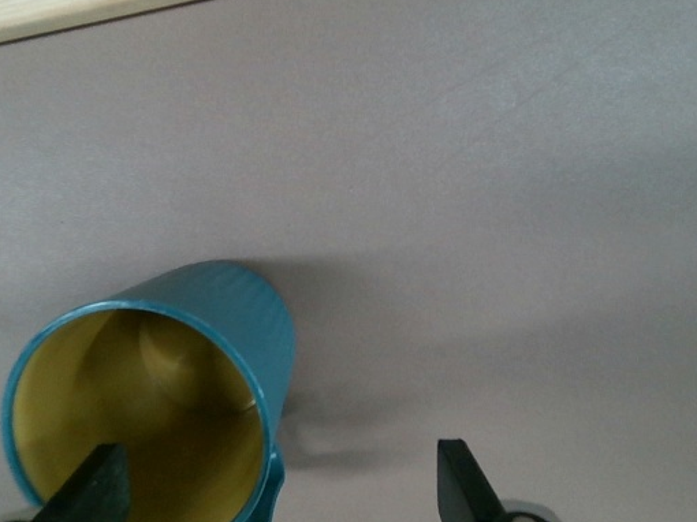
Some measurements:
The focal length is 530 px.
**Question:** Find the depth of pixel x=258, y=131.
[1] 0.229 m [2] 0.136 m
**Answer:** [1]

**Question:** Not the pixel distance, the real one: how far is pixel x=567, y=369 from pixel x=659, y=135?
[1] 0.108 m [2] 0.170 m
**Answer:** [1]

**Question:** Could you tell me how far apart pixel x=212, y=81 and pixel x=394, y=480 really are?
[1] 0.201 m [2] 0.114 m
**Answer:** [1]

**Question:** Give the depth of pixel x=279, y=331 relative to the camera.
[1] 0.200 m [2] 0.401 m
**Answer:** [1]

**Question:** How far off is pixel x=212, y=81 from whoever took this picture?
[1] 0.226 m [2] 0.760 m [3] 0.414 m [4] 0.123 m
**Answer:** [1]

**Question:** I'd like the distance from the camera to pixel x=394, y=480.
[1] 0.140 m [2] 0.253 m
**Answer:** [2]

